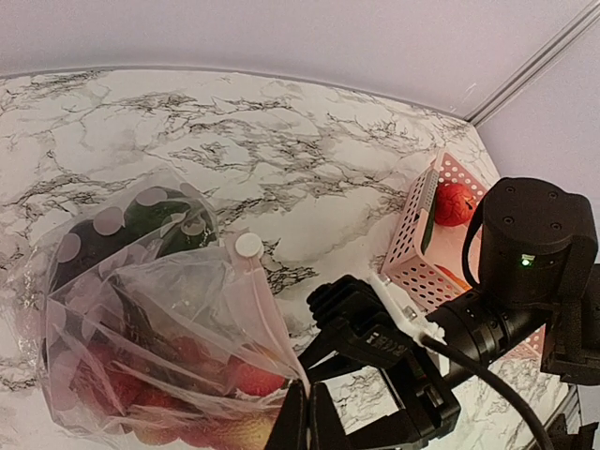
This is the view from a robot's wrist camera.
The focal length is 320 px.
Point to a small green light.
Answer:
(527,261)
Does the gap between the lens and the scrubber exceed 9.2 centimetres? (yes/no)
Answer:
not in frame
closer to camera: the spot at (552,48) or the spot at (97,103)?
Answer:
the spot at (97,103)
